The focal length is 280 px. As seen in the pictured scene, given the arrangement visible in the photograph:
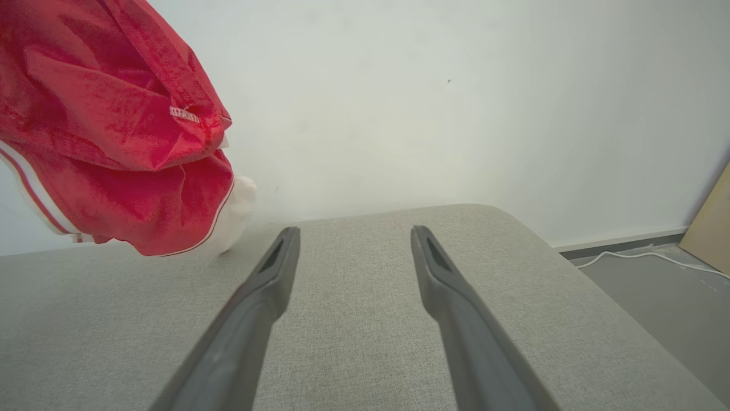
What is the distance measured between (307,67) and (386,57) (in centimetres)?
14.8

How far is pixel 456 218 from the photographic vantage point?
1.556 ft

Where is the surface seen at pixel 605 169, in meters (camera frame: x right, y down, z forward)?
(0.632, -0.090, 0.711)

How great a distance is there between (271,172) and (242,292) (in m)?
0.545

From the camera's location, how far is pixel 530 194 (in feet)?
2.341

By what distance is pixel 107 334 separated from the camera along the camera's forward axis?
276 mm

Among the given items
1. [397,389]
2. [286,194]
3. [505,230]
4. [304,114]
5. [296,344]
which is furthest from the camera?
[286,194]

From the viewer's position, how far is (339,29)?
1.602 feet

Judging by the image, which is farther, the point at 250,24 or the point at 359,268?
the point at 250,24

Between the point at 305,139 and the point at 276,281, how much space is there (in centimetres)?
51.7

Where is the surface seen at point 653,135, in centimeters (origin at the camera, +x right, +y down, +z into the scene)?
(74.4, -17.8, 68.3)

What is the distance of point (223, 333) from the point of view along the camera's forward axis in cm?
6.4

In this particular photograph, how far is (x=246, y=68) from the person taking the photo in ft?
1.624

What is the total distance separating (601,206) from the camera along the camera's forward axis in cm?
76.9

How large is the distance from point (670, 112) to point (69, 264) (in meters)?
1.276

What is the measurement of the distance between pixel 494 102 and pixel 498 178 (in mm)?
184

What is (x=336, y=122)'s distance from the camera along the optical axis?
1.839 feet

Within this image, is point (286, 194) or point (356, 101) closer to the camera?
point (356, 101)

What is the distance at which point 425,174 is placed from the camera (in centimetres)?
64.3

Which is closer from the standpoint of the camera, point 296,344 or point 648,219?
point 296,344

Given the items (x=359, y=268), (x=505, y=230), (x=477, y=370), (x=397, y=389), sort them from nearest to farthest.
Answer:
1. (x=477, y=370)
2. (x=397, y=389)
3. (x=359, y=268)
4. (x=505, y=230)

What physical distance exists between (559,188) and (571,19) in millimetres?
387

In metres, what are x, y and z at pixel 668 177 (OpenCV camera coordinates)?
(0.872, -0.075, 0.756)
